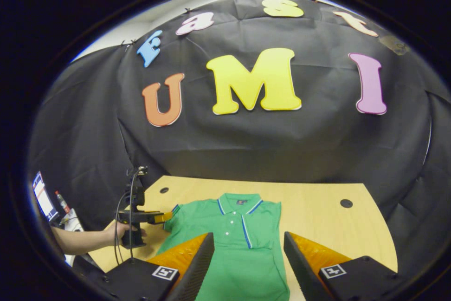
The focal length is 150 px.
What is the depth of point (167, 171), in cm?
80.2
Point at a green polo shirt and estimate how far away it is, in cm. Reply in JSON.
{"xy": [251, 271], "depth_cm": 29.6}
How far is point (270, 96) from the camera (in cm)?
47.5
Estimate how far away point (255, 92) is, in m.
0.481
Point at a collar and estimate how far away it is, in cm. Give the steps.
Position in the image: (228, 200)
Edges: (217, 203), (260, 203)
Apparent size = 260 - 217 = 43 px
Actual size ≈ 16.4 cm
Depth = focal length · actual size / apparent size = 150 · 16.4 / 43 = 57.2 cm
